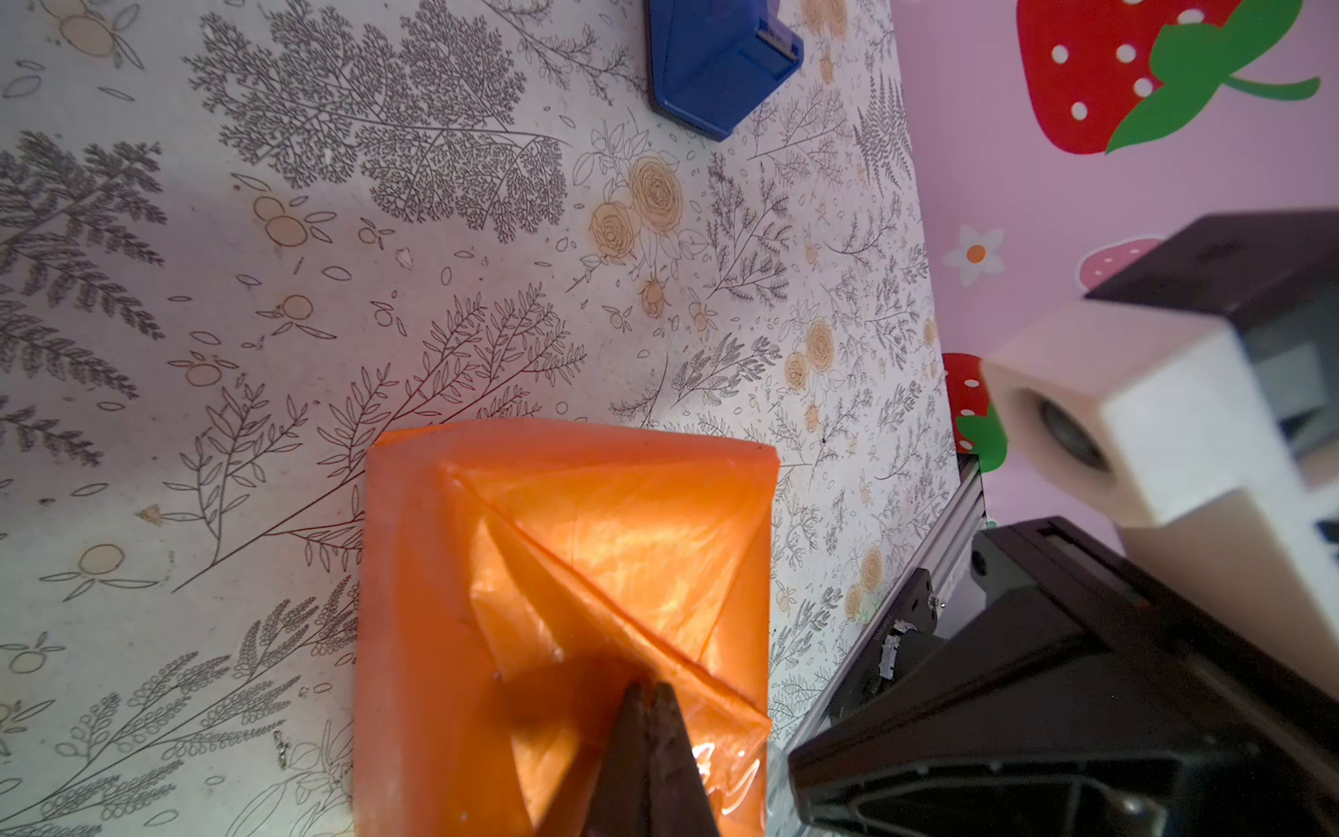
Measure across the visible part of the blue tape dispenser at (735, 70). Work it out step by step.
Real size ≈ 7.8 cm
Opposite edges: (650, 70), (796, 70)
Apparent size = 796 - 650 = 146 px
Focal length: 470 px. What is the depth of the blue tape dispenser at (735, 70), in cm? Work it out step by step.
Depth = focal length × real size / apparent size = 470 × 7.8 / 146 = 25.1 cm
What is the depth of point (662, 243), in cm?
27.1
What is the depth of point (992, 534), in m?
0.147
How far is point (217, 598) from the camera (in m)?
0.152
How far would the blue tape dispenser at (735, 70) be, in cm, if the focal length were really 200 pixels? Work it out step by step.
Depth = focal length × real size / apparent size = 200 × 7.8 / 146 = 10.7 cm
